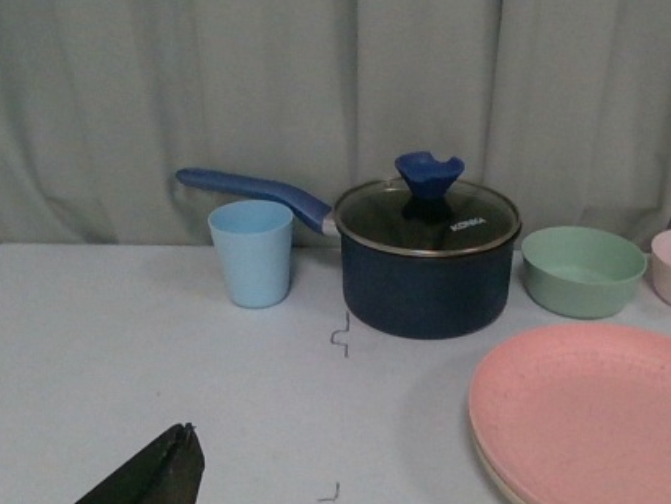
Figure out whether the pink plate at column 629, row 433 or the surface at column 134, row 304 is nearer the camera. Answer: the pink plate at column 629, row 433
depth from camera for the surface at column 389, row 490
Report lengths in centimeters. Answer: approximately 41.3 centimeters
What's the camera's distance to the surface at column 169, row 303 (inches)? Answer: approximately 25.1 inches
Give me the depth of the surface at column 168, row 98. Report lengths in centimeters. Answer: approximately 63.8 centimeters
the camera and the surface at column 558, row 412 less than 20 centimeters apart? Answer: no
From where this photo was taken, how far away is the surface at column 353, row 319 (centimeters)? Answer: approximately 60.1 centimeters
